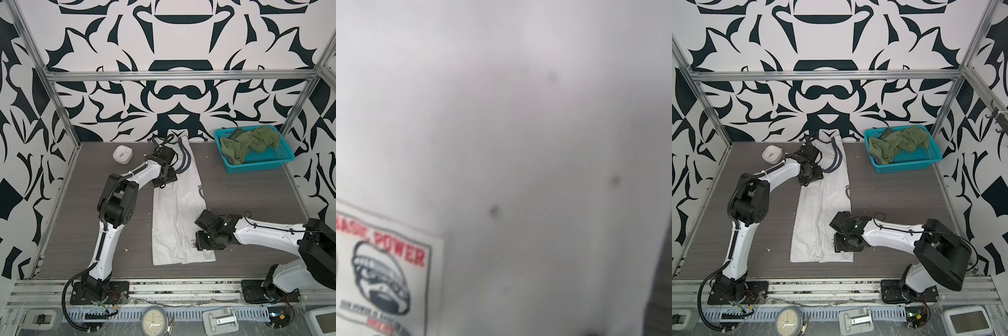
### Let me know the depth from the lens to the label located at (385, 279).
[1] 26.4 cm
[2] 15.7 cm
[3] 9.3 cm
[3]

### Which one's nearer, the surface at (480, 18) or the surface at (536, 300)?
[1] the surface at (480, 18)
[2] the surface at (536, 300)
[1]

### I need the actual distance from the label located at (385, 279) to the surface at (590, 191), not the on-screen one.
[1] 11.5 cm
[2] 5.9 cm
[2]

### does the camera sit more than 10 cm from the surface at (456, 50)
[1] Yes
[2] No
[2]

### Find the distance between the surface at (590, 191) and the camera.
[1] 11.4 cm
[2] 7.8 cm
[2]

